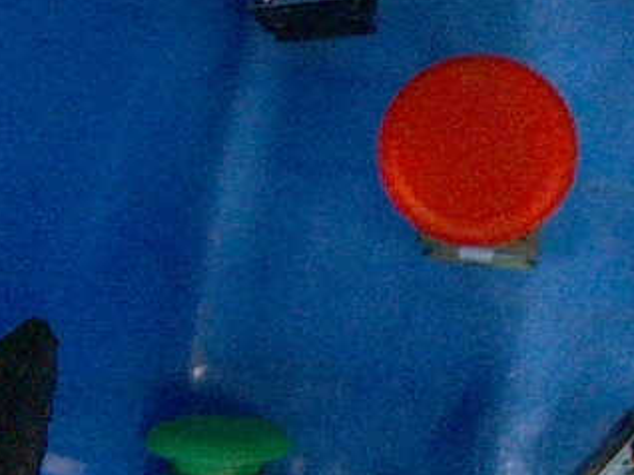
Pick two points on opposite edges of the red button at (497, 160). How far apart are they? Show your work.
Physical size ≈ 3.8 cm
Opposite edges: (376, 148), (577, 169)
Size in the image = √((577 − 376)² + (169 − 148)²) = 202 px
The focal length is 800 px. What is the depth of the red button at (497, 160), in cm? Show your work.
Distance from the camera = focal length × physical size / size in the image = 800 × 3.8 / 202 = 15.0 cm
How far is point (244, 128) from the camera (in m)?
0.235
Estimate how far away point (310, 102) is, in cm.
23.4
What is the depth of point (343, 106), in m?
0.232
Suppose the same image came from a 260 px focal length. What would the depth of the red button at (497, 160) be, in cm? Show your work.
Distance from the camera = focal length × physical size / size in the image = 260 × 3.8 / 202 = 4.9 cm
